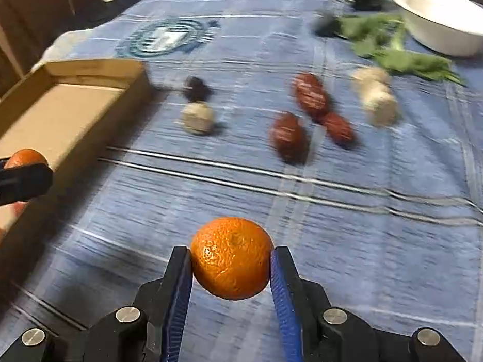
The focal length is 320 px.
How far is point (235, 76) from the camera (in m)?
0.322
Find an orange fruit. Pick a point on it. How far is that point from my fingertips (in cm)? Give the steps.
Where the fingertips would meet: pixel (228, 261), depth ≈ 12.9 cm
Orange fruit: pixel (230, 249), depth ≈ 11.7 cm
Ahead = object depth - fingertip depth = 11.7 - 12.9 = -1.2 cm
Right of the fingertips ≈ 0.0 cm
Down from the fingertips ≈ -0.8 cm
Distance = √(ahead² + right² + down²) = √((-1.2)² + 0.0² + (-0.8)²) = 1.4 cm
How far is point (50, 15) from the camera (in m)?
1.235
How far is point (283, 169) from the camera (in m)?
0.233
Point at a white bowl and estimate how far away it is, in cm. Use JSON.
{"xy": [460, 35], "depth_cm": 25.6}
